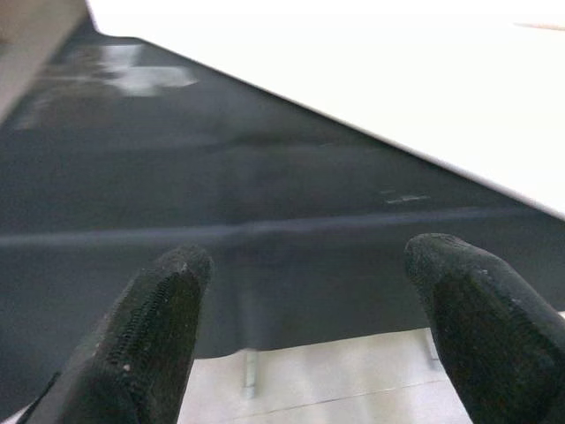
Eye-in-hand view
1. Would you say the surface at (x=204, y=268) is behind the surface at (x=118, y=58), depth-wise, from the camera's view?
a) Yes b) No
b
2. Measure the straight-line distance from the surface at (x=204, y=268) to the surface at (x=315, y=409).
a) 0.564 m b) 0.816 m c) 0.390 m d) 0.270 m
b
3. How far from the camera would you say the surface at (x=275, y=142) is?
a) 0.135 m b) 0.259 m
b
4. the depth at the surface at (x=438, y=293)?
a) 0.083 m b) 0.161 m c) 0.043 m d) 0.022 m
a
